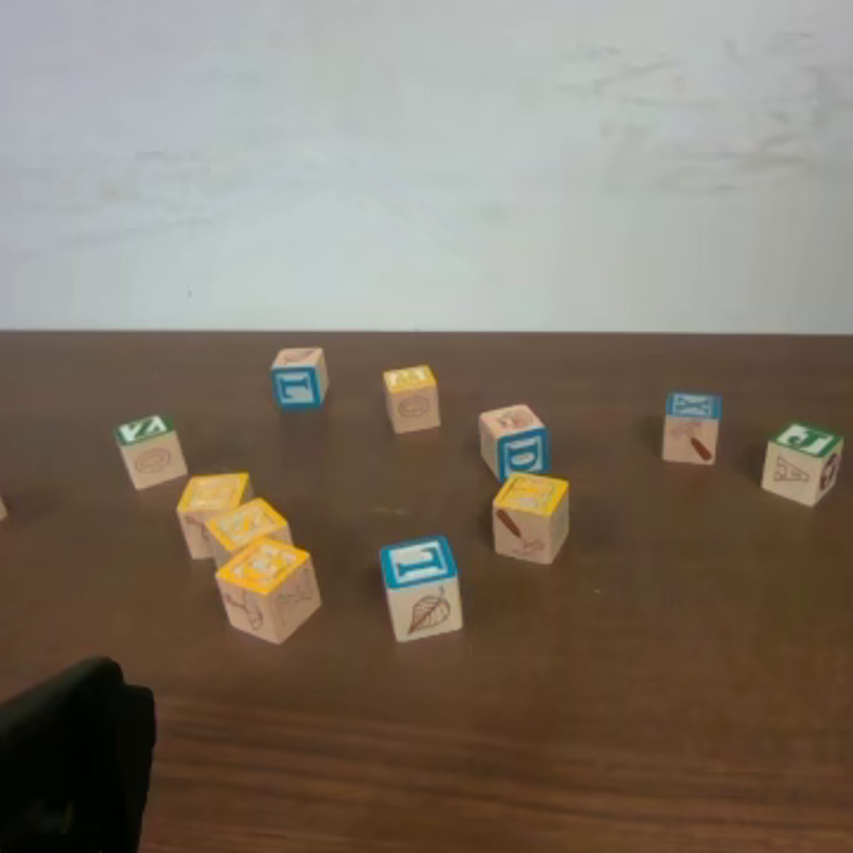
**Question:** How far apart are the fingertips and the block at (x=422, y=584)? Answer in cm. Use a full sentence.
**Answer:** Right now, the block at (x=422, y=584) is 23.5 centimetres from the gripper tips.

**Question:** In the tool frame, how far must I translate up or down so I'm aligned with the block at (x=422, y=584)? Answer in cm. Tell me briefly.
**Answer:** It's 12.5 centimetres down in the gripper's frame.

